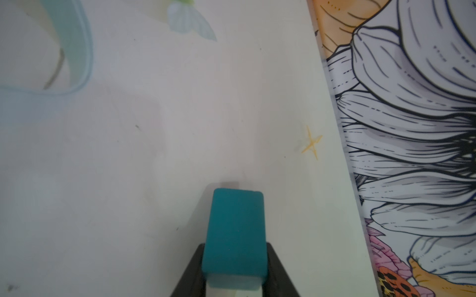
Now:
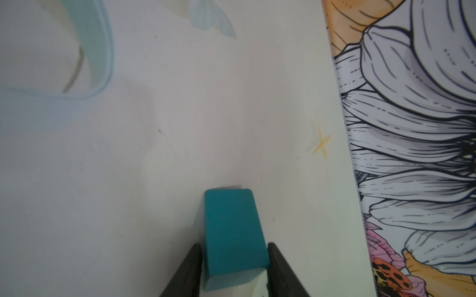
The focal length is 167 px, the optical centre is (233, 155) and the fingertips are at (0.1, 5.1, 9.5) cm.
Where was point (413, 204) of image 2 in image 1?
[415, 207]
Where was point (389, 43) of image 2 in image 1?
[378, 43]
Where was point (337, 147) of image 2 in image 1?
[330, 148]
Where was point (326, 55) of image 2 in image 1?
[314, 56]
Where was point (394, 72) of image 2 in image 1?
[385, 71]
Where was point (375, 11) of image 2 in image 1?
[363, 12]
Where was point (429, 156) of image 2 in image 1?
[427, 156]
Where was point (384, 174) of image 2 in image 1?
[383, 176]
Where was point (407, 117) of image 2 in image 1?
[402, 117]
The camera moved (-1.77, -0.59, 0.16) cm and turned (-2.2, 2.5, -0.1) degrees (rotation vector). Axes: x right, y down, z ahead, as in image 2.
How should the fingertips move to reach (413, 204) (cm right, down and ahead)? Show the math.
Same point in image 1: (415, 207)
Lens distortion: small
Corrected for the turn = (415, 207) rotated by (2.2, -2.5, 0.1) degrees = (398, 198)
Shift in x = 398 − 413 = -15 px
Pixels from centre = 398 − 233 = 165 px
Depth = (focal length × move right − pixels from centre × move ahead) / shift = (167 × (-1.77) − 165 × 0.16) / (-15) = (-295.59 − 26.4) / (-15) = -321.99 / (-15) = 21.5 cm
Right of the camera ≈ 23.3 cm
Down from the camera ≈ 5.9 cm
Offset = (right, down, depth) − fingertips = (23.3, 5.9, 21.5) − (0.1, 5.1, 9.5) = (23.2, 0.8, 12.0) cm
If I closed now, would that point be between the fingertips? no
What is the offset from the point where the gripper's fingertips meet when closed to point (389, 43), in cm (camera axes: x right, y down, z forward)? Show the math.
Same point in image 1: (378, 43)
Lens distortion: small
Corrected for the turn = (378, 43) rotated by (2.2, -2.5, 0.1) degrees = (369, 38)
Shift in x = 369 − 389 = -20 px
Pixels from centre = 369 − 233 = 136 px
Depth = (focal length × move right − pixels from centre × move ahead) / shift = (167 × (-1.77) − 136 × 0.16) / (-20) = (-295.59 − 21.76) / (-20) = -317.35 / (-20) = 15.9 cm
Right of the camera ≈ 14.9 cm
Down from the camera ≈ -9.9 cm
Offset = (right, down, depth) − fingertips = (14.9, -9.9, 15.9) − (0.1, 5.1, 9.5) = (14.8, -15.0, 6.4) cm
If I closed now, would that point be between the fingertips? no
